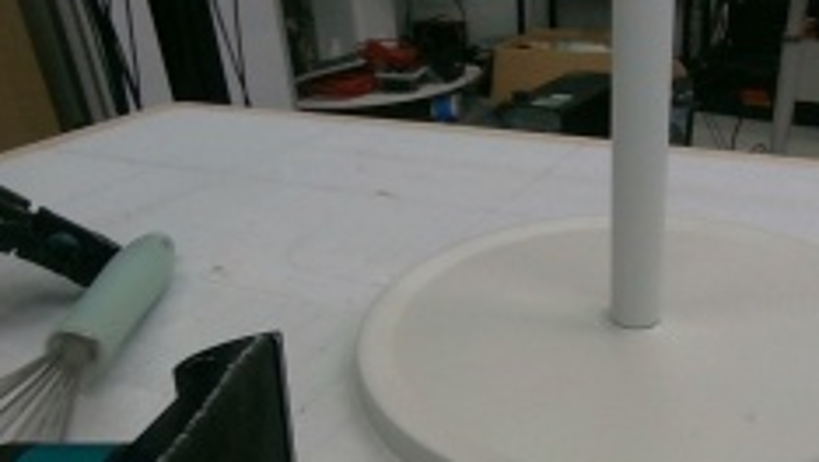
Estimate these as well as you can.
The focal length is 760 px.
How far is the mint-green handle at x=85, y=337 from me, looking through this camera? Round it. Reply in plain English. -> In camera coordinates, the mint-green handle at x=85, y=337 has a depth of 0.29 m.
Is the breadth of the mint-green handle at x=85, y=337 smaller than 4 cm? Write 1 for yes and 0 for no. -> 1
